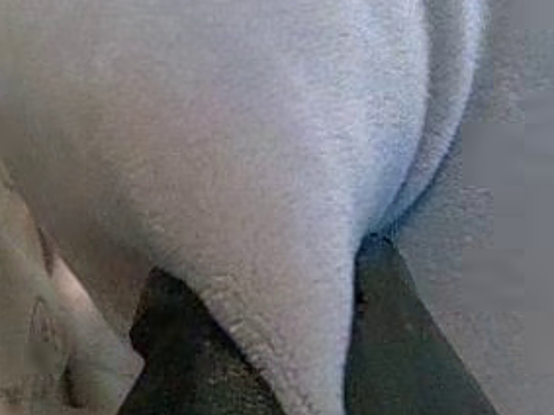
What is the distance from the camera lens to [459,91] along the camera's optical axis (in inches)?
3.78

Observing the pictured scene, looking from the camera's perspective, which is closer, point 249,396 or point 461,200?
point 249,396

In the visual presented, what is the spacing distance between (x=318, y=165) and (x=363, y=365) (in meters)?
0.02

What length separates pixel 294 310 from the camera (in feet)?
0.22

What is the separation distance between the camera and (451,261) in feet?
0.33

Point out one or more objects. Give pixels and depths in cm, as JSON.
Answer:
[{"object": "grey pillow", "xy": [212, 83], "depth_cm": 7.9}]

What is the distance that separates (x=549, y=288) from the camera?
0.316ft

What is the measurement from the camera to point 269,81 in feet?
0.26

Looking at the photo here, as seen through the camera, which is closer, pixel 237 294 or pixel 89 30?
pixel 237 294

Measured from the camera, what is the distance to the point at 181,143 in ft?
0.25

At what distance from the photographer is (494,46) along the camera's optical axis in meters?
0.10

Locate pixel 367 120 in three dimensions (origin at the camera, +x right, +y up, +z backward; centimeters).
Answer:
(0.9, 0.9, -8.2)

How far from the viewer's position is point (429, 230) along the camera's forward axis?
10.1cm

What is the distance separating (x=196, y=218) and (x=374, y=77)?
0.03m

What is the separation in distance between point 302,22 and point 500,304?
0.04 meters

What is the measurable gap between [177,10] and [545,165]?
4.8 centimetres

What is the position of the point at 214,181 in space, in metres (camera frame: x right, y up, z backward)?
(-0.006, 0.002, -0.073)

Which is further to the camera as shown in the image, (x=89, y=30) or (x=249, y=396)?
(x=89, y=30)
